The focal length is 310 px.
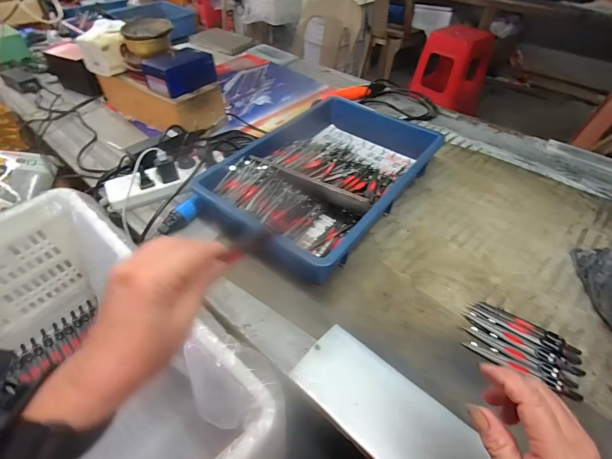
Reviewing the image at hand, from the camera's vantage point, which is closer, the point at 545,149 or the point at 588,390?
the point at 588,390

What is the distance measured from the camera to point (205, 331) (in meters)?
0.333

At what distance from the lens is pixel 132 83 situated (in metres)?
0.749

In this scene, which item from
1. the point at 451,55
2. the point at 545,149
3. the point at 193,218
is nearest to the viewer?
the point at 193,218

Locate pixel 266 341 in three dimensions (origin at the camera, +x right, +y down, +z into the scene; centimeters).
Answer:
(-5.3, 15.0, 42.1)

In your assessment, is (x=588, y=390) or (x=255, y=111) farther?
(x=255, y=111)

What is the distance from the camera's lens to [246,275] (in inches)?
19.04

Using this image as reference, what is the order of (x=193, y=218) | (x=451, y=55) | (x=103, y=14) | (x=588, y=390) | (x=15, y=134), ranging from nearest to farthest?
(x=588, y=390) → (x=193, y=218) → (x=15, y=134) → (x=103, y=14) → (x=451, y=55)

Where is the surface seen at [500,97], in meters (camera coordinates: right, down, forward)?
(1.231, -0.836, 1.984)

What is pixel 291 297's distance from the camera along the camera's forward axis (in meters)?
0.463

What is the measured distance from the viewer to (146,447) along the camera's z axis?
1.488ft

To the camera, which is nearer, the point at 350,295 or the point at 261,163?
the point at 350,295

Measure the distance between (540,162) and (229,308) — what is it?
0.735 metres

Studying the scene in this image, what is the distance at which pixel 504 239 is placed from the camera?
0.557 metres

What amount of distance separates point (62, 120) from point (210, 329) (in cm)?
80.0

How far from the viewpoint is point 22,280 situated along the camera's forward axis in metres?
0.502

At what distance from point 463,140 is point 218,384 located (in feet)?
2.422

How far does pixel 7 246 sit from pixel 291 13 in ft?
8.511

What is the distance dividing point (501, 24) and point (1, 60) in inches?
107.34

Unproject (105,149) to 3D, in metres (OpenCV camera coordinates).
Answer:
(-0.473, -0.189, 0.739)

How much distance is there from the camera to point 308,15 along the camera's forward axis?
143.9 cm

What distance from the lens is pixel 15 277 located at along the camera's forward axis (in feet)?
1.619

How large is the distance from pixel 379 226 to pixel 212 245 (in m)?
0.393
